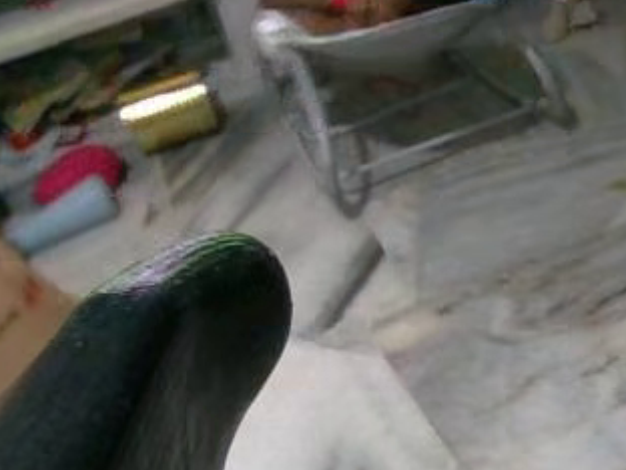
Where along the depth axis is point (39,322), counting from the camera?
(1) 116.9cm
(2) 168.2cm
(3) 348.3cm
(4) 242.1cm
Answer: 1
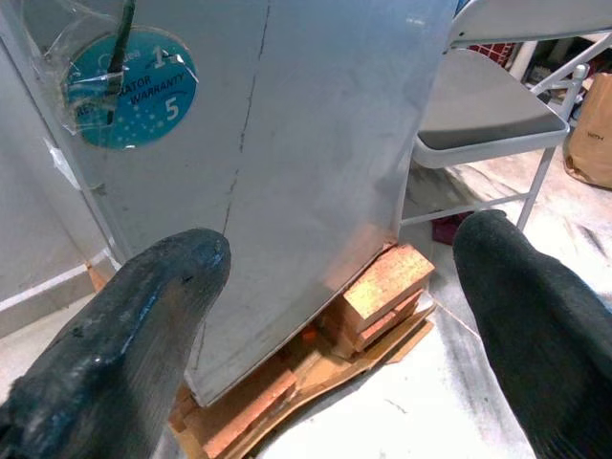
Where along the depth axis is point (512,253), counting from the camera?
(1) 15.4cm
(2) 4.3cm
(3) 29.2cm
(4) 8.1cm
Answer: 4
